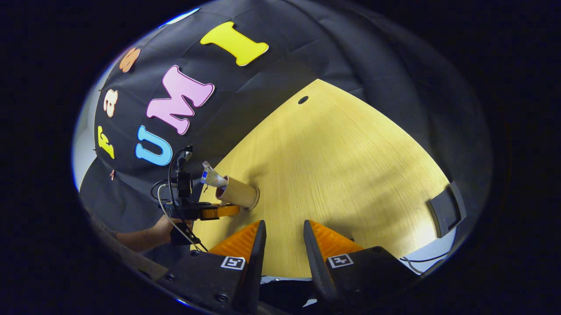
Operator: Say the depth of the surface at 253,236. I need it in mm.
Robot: 115 mm.
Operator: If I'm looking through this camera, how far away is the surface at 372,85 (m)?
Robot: 0.401 m.
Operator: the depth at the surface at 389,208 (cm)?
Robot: 14.2 cm.
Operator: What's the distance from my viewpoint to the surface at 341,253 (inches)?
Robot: 3.1 in.
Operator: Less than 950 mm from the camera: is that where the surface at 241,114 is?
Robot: Yes.
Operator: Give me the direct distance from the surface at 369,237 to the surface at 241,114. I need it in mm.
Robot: 721 mm.
